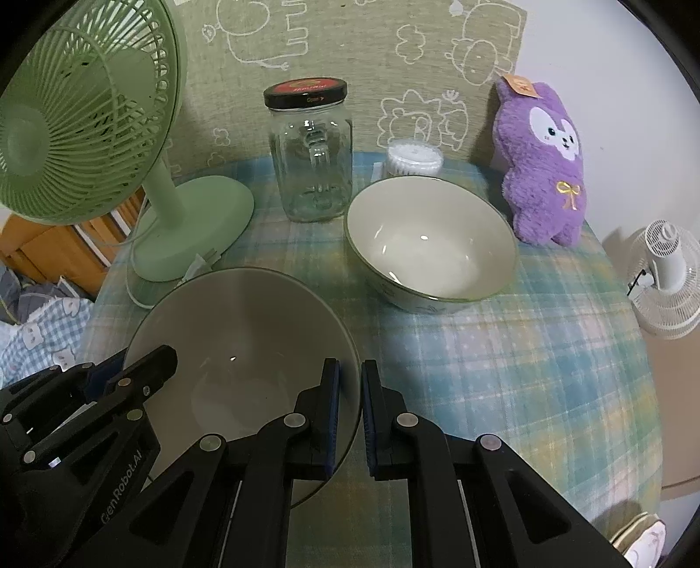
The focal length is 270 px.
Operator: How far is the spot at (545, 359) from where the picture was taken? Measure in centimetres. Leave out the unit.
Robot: 19.0
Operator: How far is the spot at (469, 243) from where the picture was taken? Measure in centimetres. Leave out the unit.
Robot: 20.6
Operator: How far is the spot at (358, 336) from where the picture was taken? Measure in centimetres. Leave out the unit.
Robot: 20.7
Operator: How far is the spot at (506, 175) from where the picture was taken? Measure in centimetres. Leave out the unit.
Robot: 25.5
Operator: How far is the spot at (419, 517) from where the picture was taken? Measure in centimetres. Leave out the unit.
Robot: 4.2
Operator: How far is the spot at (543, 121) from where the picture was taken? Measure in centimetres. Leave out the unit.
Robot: 19.3
